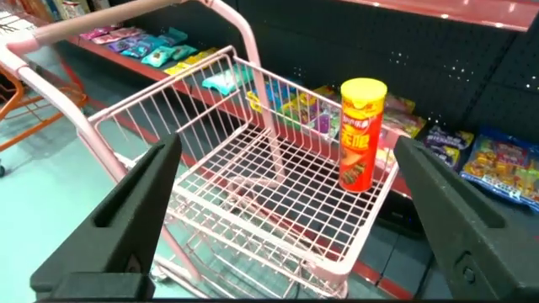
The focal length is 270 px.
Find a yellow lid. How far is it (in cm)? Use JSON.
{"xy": [364, 90], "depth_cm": 43.4}
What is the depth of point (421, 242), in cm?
97.7
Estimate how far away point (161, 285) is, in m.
0.976
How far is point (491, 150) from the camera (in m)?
0.718
